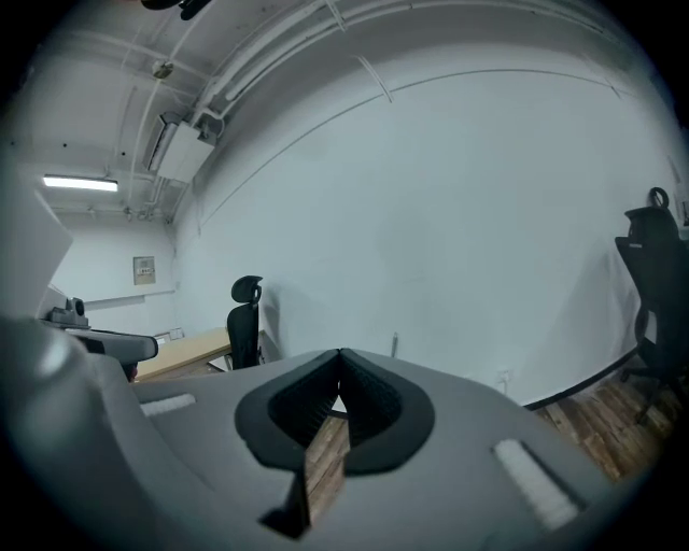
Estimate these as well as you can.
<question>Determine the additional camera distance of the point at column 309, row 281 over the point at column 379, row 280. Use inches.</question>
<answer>About 7.7 inches.</answer>
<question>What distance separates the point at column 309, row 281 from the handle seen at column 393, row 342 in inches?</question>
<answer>About 25.0 inches.</answer>
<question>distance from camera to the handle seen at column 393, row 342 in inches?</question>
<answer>About 32.3 inches.</answer>
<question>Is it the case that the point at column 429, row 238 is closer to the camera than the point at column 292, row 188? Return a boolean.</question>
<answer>True</answer>
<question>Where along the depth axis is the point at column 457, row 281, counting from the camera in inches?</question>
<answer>About 27.3 inches.</answer>
